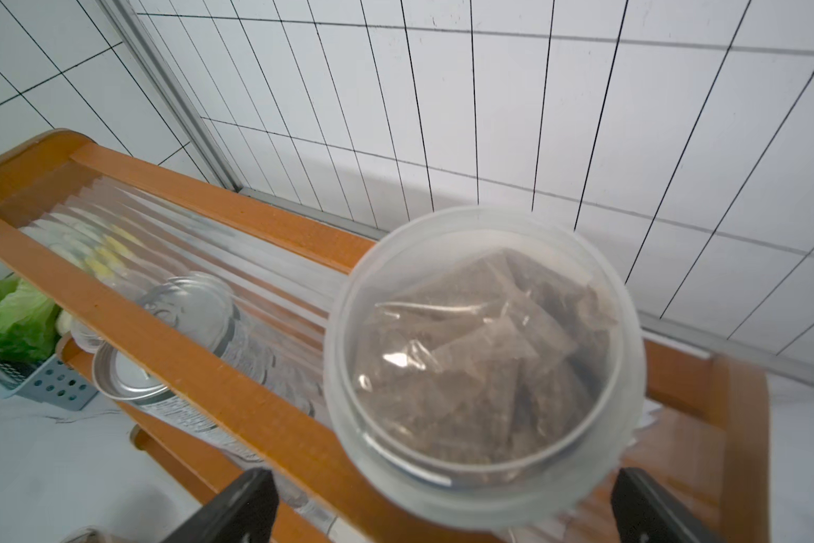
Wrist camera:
Input: For this image, determine the depth of the white-lidded jar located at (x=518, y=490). I need it in centimetres.
Output: I'd estimate 6.8 centimeters.
Input: What's the horizontal offset of the white-lidded jar from the tool tip in this view, in centimetres?
Output: From here, 1.4 centimeters right.
